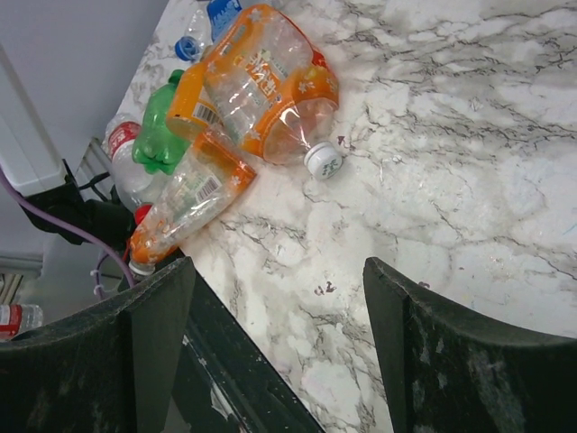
From the camera's view, the space between the red cap at (141, 212) and the orange label at (241, 51) lies on which side of the orange label at (241, 51), right or left? left
If the items were listed from top to bottom as they appear in the image, would the red cap at (141, 212) come before the orange label at (241, 51)? no
If someone pokes the left side of the red cap at (141, 212) from the camera's perspective, does it slide closer or farther with respect to the orange label at (241, 51)? closer
Placing a thin print of this photo face down on a lightbox and looking down through the paper, which side would the blue cap at (187, 49) appear on: right or left? right
